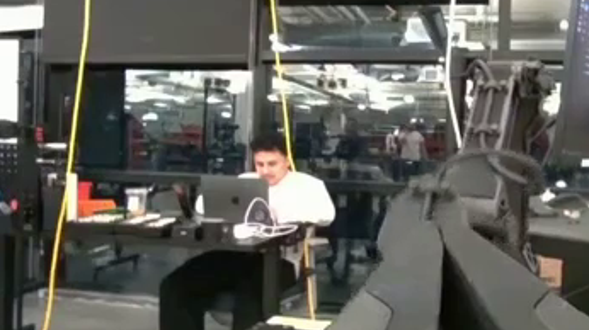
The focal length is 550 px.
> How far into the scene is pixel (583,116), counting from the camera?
0.977 meters from the camera.
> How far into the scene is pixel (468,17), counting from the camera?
3.181 meters from the camera.
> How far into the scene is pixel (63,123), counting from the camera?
3.755 meters from the camera.
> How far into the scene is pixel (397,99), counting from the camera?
3.469 meters from the camera.
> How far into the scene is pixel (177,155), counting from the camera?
3.758 meters from the camera.
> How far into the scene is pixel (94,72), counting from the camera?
3.852 meters from the camera.
